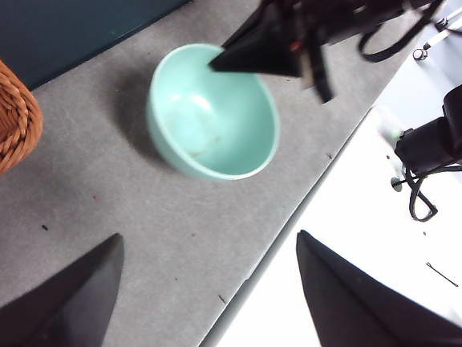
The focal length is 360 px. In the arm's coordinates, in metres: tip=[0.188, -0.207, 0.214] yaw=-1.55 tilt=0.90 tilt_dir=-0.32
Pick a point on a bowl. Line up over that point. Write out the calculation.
Bowl: at (213, 121)
Going straight down, the gripper lands at: (116, 298)
Offset right in the image ≈ 0.074 m
Offset up in the image ≈ 0.166 m
Image right, in the arm's axes = (cos(yaw), sin(yaw)) = (cos(-1.55), sin(-1.55)) = (0.021, -1.000)
Image up, in the arm's axes = (-sin(yaw), cos(yaw)) = (1.000, 0.021)
Move = offset right × image right + offset up × image up = 0.074 × (0.021, -1.000) + 0.166 × (1.000, 0.021) = (0.168, -0.071) m
Goal = tip + move = (0.188, -0.207) + (0.168, -0.071) = (0.356, -0.278) m
Distance to move = √(0.168² + (-0.071)²) = 0.182 m
Lined up already (within 0.02 m)? 0.182 ≥ 0.02, so no
